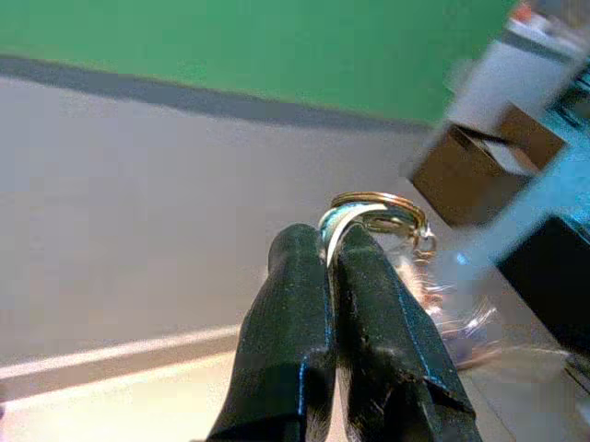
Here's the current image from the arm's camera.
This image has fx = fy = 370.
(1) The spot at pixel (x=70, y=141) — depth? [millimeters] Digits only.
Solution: 375
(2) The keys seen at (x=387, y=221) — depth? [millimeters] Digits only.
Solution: 106
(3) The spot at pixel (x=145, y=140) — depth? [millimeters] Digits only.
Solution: 404
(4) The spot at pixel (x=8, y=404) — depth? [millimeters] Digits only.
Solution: 665
